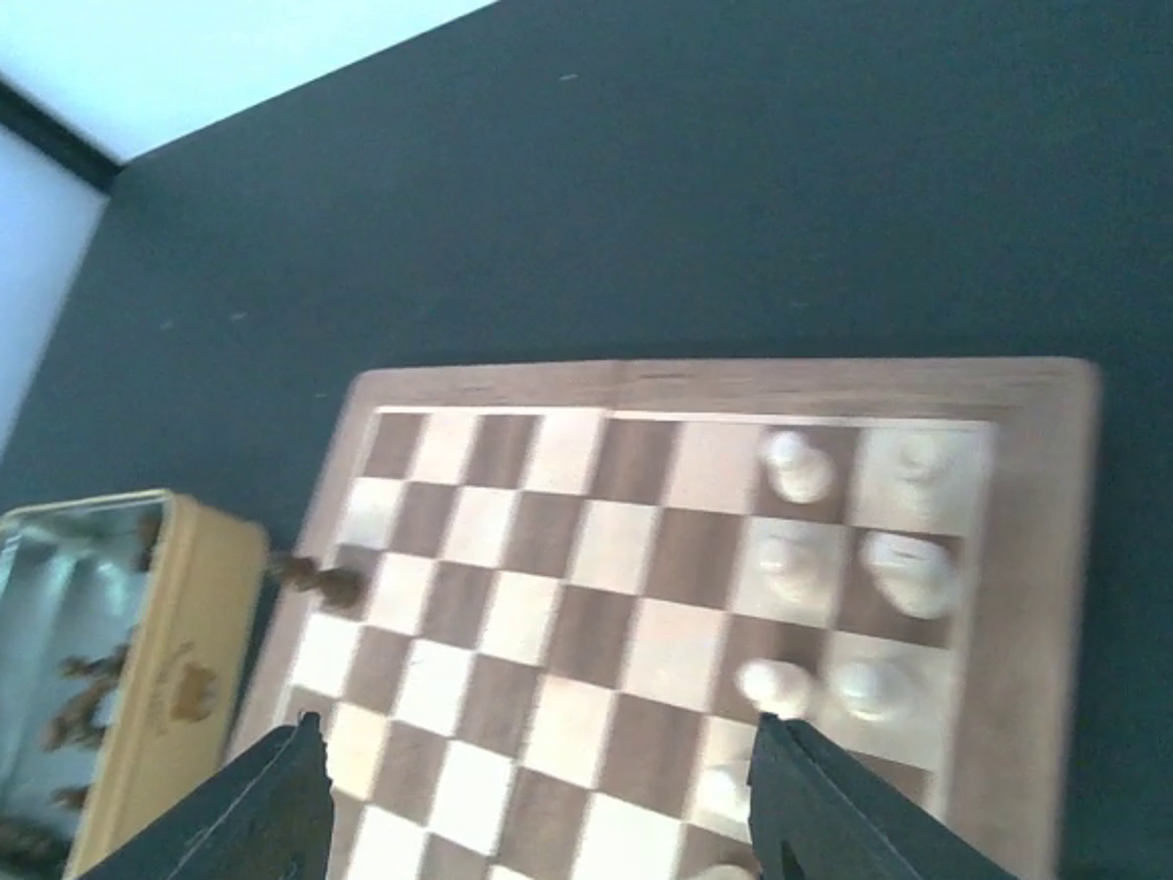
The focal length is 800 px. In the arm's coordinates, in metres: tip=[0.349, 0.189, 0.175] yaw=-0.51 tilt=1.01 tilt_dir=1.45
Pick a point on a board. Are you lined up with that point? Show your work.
Board: pixel (528, 702)
Going straight down, the gripper lands at: (844, 820)
Gap right in the picture ≈ -0.089 m
Gap up in the picture ≈ 0.038 m
Picture right, in the arm's axes = (cos(yaw), sin(yaw)) = (cos(-0.51), sin(-0.51)) = (0.873, -0.488)
Picture up, in the arm's axes = (-sin(yaw), cos(yaw)) = (0.488, 0.873)
Move = gap right × picture right + gap up × picture up = -0.089 × (0.873, -0.488) + 0.038 × (0.488, 0.873) = (-0.059, 0.077) m
New position = tip + move = (0.349, 0.189) + (-0.059, 0.077) = (0.290, 0.266) m
Distance to move = √((-0.059)² + 0.077²) = 0.097 m
Lined up (within 0.02 m)? 0.097 ≥ 0.02, so no
